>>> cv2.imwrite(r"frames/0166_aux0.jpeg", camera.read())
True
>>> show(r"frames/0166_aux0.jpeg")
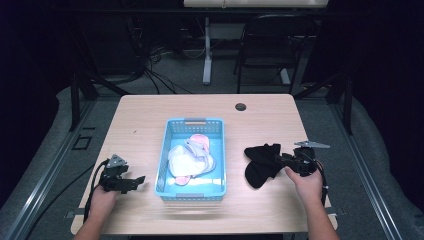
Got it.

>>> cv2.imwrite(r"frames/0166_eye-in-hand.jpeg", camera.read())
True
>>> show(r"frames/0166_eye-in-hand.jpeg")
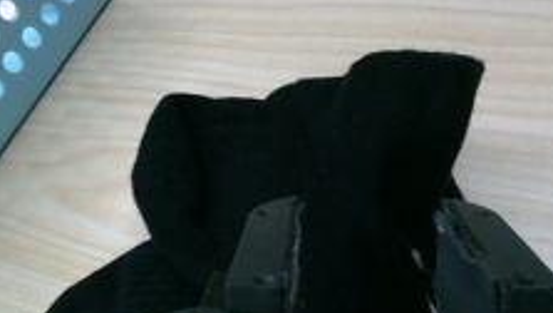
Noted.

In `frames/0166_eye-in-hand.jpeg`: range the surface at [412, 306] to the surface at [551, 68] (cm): 11
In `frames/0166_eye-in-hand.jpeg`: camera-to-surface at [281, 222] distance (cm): 9
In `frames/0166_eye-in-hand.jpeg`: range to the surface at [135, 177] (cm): 20
